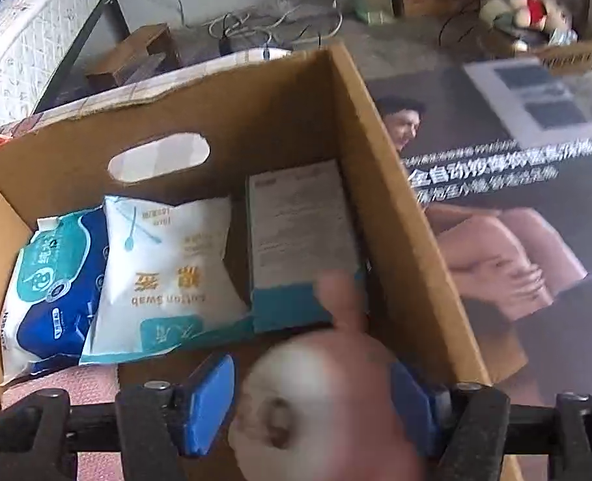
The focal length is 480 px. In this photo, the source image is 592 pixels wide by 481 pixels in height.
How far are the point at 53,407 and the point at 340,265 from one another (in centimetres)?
23.5

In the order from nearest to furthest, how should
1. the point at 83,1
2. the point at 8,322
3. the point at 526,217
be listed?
the point at 8,322 < the point at 526,217 < the point at 83,1

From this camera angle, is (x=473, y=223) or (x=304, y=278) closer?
(x=304, y=278)

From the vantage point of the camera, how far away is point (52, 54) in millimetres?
1167

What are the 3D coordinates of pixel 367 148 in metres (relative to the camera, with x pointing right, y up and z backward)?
(0.035, 0.046, -0.238)

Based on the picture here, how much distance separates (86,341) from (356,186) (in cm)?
19.6

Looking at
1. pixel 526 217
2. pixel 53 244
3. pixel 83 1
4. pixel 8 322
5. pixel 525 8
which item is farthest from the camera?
pixel 83 1

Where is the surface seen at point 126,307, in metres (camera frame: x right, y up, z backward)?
(-0.104, -0.040, -0.284)

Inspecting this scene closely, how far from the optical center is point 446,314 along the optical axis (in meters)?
0.166

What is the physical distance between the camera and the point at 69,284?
0.303m

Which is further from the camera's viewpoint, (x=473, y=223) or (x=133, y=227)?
(x=473, y=223)

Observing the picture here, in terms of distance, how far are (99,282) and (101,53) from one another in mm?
1757

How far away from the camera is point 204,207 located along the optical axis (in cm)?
34.1

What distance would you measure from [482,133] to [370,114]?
0.274 metres

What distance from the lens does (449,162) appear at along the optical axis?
17.68 inches

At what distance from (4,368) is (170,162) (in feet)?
0.635

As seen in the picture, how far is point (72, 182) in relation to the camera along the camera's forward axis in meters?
0.348

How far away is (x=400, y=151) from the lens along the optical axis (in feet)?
1.544

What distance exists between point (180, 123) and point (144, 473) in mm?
296

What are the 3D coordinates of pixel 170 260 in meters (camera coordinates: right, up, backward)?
(-0.080, -0.013, -0.307)

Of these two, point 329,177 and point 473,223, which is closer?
point 329,177

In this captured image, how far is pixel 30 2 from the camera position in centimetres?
100.1

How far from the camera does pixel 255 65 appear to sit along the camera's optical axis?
30.5cm
